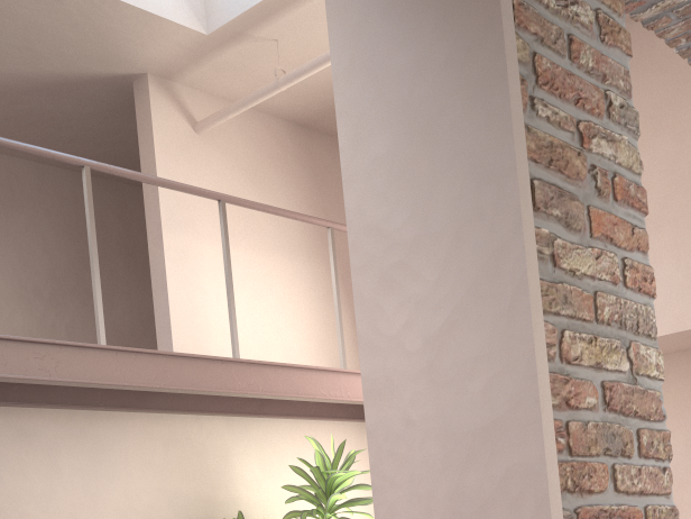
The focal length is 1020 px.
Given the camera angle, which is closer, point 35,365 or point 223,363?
point 35,365

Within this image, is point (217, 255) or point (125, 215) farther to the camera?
point (125, 215)

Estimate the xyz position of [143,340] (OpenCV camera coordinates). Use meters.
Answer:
(-1.67, 0.68, 8.71)

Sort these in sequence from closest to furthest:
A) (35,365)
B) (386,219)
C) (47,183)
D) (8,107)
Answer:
(386,219), (35,365), (8,107), (47,183)

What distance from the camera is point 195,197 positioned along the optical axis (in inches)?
285

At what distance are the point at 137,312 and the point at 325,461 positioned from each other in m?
2.88

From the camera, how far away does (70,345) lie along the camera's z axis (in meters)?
5.28

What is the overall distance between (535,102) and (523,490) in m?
0.65

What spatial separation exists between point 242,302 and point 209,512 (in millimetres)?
1536

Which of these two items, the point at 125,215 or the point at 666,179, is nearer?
the point at 666,179

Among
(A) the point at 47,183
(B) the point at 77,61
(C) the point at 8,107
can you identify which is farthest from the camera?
(A) the point at 47,183

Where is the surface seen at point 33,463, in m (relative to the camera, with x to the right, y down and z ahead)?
(-1.73, 1.12, 5.73)

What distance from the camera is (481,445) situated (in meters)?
1.66

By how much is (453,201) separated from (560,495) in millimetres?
530

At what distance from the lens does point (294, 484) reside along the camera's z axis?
23.0ft

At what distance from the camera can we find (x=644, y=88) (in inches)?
267

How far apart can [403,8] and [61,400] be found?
4.54 m

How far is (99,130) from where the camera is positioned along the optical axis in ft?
26.4

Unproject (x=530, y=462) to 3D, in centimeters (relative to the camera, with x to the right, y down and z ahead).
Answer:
(29, 31, 159)

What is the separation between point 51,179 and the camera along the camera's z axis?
337 inches

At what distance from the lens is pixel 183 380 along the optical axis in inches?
225

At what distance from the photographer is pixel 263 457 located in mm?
6883

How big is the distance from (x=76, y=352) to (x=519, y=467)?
4061 mm
